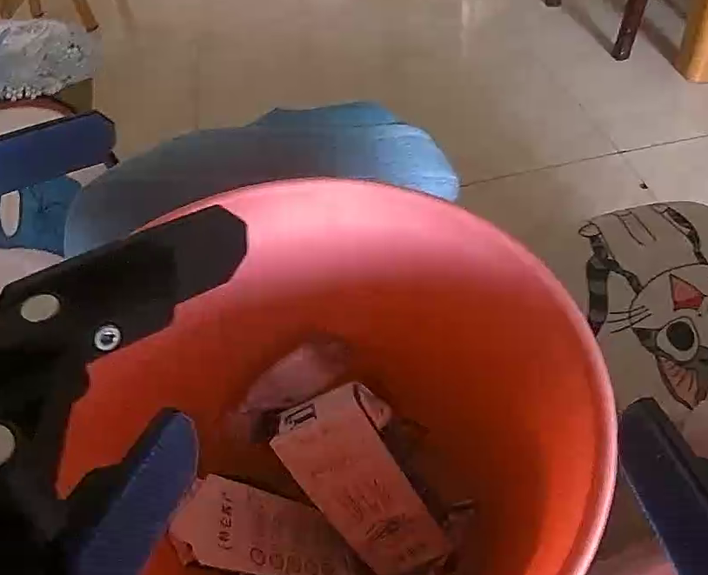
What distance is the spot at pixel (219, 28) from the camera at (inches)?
55.5 in
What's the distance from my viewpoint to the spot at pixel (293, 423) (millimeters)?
280 mm
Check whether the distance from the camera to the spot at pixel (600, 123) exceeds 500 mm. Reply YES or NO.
YES
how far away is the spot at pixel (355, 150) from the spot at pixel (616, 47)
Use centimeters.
113.2 cm
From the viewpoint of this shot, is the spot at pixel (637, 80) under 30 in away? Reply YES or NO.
NO
